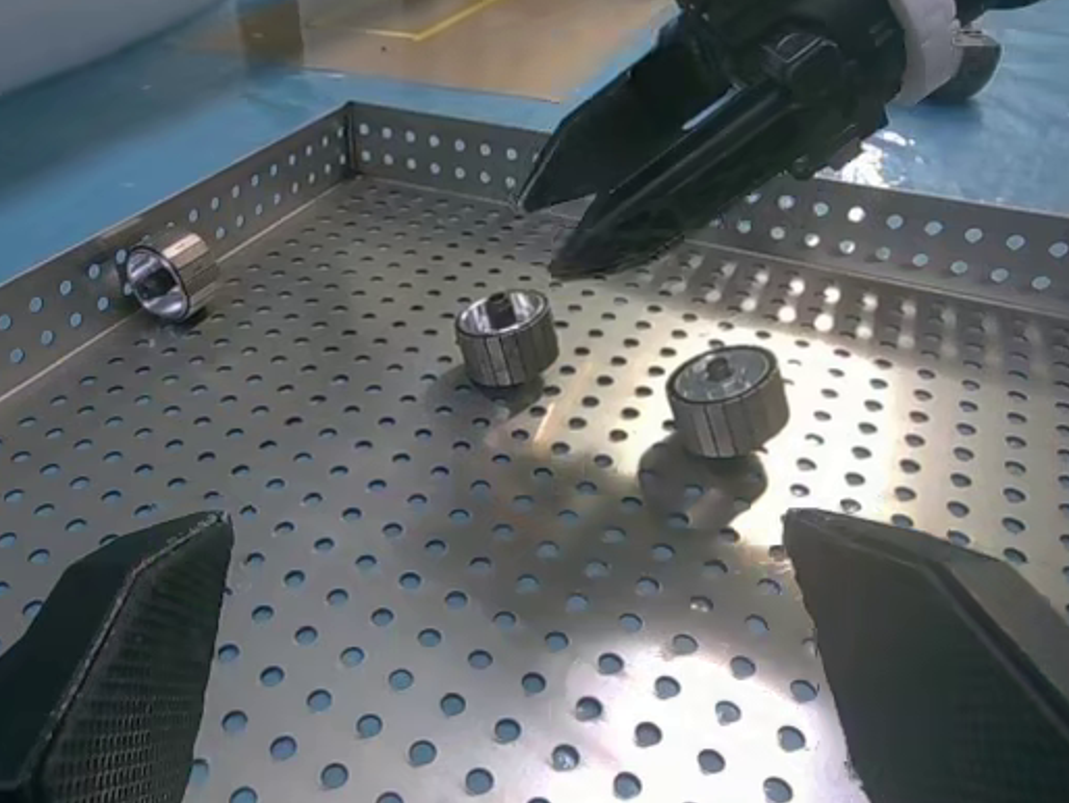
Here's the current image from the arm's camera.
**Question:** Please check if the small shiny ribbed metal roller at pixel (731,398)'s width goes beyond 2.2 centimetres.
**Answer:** Yes

